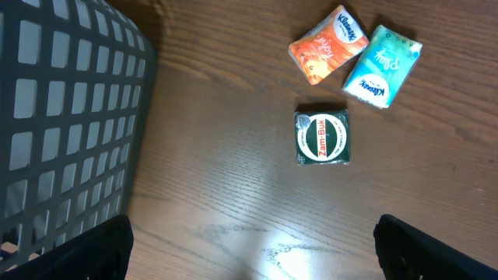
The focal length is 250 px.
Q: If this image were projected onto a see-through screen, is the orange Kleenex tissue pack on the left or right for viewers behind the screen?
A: left
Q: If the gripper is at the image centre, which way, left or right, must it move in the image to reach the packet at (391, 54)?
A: right
